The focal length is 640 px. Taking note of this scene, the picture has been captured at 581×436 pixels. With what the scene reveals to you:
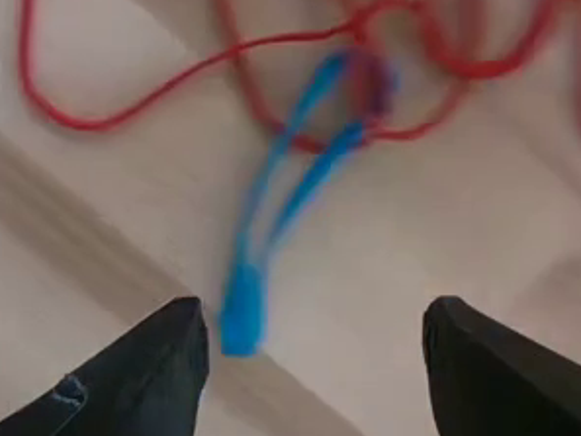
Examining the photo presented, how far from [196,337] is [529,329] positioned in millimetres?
110

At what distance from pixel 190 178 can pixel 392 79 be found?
0.053 m

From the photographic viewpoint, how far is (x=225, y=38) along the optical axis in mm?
146

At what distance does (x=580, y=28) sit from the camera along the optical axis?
150mm

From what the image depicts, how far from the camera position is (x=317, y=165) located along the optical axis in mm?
155

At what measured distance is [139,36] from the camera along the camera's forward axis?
14.4 cm

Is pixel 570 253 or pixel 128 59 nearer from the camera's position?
pixel 128 59

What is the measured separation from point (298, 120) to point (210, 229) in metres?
0.035

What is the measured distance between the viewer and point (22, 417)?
6.4 centimetres

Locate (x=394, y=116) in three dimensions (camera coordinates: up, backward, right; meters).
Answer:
(0.024, -0.153, 0.024)

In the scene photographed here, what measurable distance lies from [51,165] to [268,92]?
0.180 ft

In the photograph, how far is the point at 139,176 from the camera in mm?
154

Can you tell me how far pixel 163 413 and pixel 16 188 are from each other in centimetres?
9.6

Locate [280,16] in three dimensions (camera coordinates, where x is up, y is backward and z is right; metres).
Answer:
(0.046, -0.145, -0.002)

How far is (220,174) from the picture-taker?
0.507 ft

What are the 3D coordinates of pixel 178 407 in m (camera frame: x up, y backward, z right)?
(-0.026, -0.086, -0.015)

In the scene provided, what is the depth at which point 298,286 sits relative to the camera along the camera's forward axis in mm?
164

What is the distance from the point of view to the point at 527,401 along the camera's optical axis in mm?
75

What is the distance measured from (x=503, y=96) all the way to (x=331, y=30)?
4.4cm
